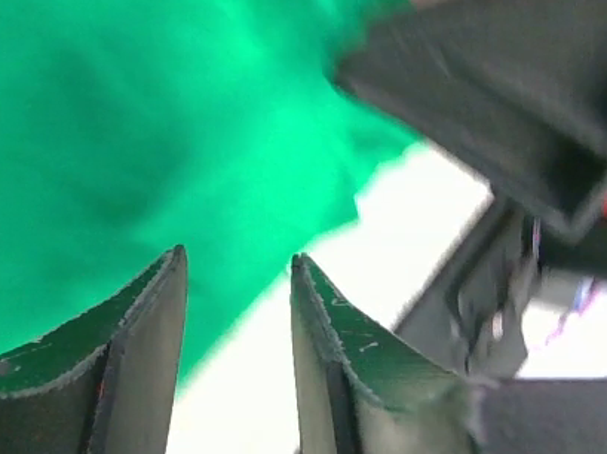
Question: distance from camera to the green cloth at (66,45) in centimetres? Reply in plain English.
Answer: Depth: 17.5 cm.

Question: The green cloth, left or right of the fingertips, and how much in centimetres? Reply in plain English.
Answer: 5.4 cm to the left to line up with the green cloth.

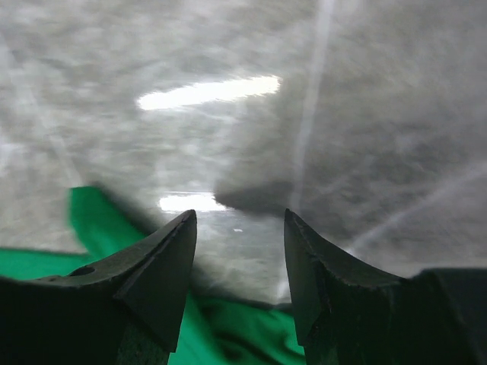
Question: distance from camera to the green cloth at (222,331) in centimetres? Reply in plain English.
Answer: Depth: 16.6 cm.

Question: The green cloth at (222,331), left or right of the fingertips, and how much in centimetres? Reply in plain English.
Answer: 0.9 cm to the left to line up with the green cloth at (222,331).

